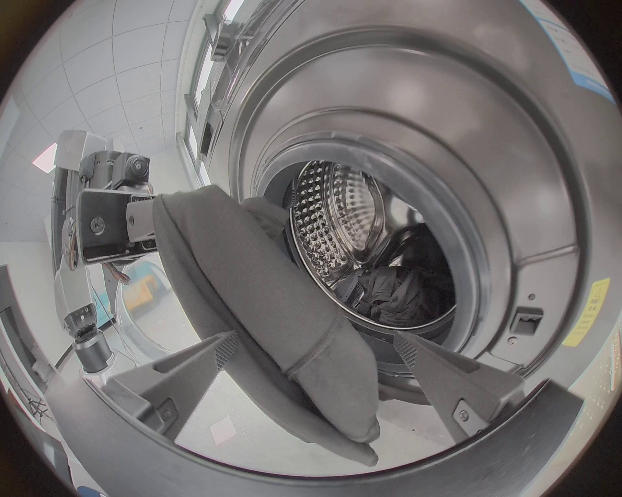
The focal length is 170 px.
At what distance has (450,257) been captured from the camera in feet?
0.279

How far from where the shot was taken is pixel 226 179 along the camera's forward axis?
0.896 feet

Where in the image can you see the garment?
(259, 292)

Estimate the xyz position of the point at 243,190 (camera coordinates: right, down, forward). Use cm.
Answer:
(-11.3, -9.6, 26.2)

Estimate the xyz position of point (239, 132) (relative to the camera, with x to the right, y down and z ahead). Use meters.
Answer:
(-0.093, -0.151, 0.183)

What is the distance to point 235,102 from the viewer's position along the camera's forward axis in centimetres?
15.0

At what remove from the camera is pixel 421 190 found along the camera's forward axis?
8.3 centimetres

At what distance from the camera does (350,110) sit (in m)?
0.092

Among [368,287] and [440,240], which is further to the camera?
[368,287]

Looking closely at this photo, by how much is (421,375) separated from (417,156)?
121mm

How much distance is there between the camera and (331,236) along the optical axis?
0.541 m

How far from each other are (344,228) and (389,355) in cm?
39.5

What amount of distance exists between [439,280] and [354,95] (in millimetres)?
361

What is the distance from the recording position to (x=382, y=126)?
0.084 m

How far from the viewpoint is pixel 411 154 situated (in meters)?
0.081

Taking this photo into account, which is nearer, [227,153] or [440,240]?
[440,240]

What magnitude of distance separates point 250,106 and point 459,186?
20.6 centimetres

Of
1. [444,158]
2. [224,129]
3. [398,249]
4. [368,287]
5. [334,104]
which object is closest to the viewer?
[444,158]
